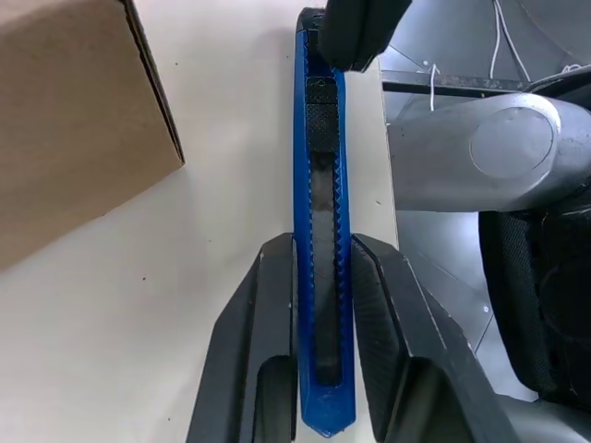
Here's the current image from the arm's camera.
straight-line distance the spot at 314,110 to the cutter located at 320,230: 3.9 centimeters
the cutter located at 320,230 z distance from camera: 9.8 centimeters
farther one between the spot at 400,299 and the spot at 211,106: The spot at 211,106
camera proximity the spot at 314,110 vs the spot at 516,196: The spot at 314,110
